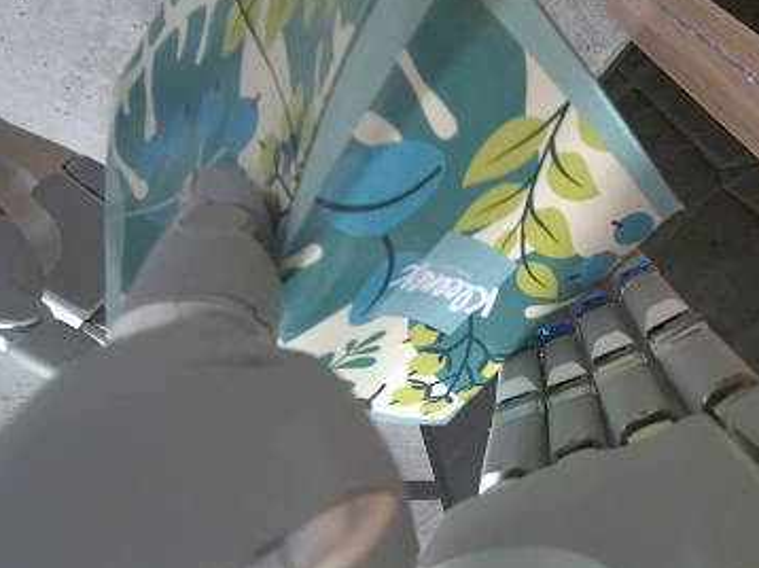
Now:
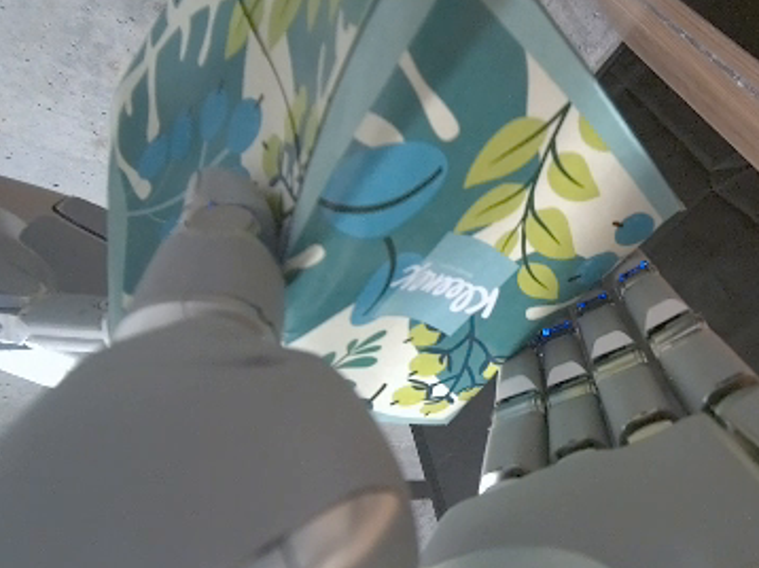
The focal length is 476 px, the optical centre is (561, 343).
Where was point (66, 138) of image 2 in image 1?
[83, 142]
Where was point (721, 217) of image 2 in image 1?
[731, 215]
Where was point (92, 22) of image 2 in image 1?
[107, 26]
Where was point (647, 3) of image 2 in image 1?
[656, 0]
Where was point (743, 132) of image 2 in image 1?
[753, 129]
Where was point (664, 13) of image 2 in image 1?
[674, 10]
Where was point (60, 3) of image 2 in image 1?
[77, 8]
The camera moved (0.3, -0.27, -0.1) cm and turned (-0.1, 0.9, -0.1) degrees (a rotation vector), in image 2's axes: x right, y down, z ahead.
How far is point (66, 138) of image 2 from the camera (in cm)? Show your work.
Same point in image 1: (83, 142)
Lens distortion: small, but non-square pixels can throw off triangulation
Depth by eye: about 68.3 cm
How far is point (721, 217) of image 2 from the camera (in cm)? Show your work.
Same point in image 1: (731, 215)
Lens distortion: small, but non-square pixels can throw off triangulation
Depth by eye: about 74.1 cm
